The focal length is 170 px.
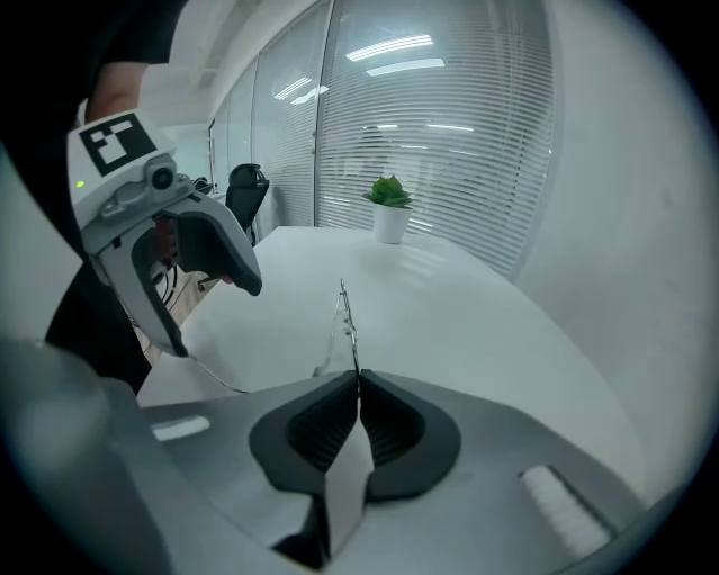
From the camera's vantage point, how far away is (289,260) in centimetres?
32.3

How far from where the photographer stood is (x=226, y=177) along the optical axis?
68.25 inches

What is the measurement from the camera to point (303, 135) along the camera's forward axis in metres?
0.853

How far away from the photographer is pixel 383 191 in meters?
0.394

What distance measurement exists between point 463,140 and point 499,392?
766 mm

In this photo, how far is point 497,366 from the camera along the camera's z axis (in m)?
0.161

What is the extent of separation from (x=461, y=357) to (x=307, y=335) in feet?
0.585

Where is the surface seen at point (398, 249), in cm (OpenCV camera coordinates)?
(10.3, -10.0, 43.3)

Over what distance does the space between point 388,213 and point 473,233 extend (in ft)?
1.350

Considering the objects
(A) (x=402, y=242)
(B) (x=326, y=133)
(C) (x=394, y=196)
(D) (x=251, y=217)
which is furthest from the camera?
(D) (x=251, y=217)

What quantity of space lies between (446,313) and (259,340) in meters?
0.249

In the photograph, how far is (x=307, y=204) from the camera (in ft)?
3.566

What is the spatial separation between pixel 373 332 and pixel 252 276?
140 mm

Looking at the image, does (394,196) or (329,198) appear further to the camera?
(329,198)

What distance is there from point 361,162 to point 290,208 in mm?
757

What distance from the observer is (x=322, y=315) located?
0.696 feet

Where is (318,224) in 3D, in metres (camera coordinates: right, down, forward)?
(-0.277, -0.432, 1.112)

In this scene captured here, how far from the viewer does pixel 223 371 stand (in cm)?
12.7

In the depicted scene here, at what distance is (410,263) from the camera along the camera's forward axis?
368 mm

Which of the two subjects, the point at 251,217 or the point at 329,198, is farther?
the point at 251,217

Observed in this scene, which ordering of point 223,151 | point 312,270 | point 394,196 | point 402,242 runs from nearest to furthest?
1. point 312,270
2. point 394,196
3. point 402,242
4. point 223,151

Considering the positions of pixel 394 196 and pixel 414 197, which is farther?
pixel 414 197

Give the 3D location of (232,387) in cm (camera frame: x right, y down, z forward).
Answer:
(-11.3, 8.9, 11.8)
